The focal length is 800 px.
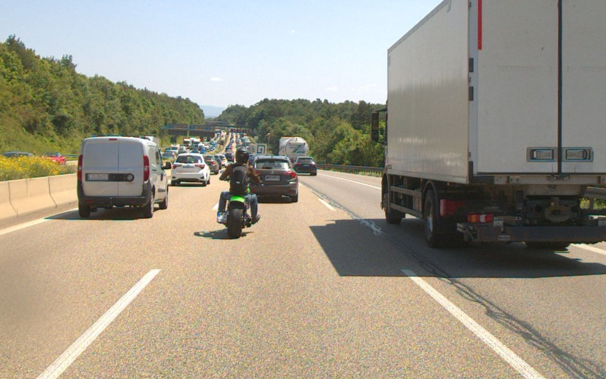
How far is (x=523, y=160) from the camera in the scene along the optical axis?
10806mm

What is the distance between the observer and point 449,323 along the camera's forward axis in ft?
24.9

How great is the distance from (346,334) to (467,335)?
1.07 metres

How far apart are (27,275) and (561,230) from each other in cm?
712

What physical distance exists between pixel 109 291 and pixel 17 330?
203 cm

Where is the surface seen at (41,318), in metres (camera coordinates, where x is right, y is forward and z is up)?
(-2.46, 7.59, -1.15)

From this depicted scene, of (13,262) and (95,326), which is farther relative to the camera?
(13,262)

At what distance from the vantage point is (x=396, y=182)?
59.7ft

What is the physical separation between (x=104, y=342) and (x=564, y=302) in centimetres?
496

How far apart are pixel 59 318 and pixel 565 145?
6872 millimetres

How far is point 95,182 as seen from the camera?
59.9ft

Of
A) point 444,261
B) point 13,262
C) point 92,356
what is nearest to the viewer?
point 92,356

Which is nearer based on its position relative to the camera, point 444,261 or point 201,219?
point 444,261

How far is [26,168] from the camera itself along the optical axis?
23.0 metres

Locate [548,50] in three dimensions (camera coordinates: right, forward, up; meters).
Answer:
(3.31, 10.75, 1.78)

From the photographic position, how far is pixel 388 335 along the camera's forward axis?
23.2ft

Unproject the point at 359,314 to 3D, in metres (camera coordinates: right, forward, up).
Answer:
(0.56, 7.94, -1.17)

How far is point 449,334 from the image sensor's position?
7138 mm

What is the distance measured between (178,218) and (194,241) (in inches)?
194

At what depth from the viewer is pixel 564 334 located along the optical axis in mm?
7192

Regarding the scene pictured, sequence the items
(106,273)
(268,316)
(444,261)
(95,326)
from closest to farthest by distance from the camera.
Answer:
(95,326) < (268,316) < (106,273) < (444,261)

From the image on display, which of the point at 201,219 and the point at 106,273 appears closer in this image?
the point at 106,273

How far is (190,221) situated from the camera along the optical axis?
18.7 meters
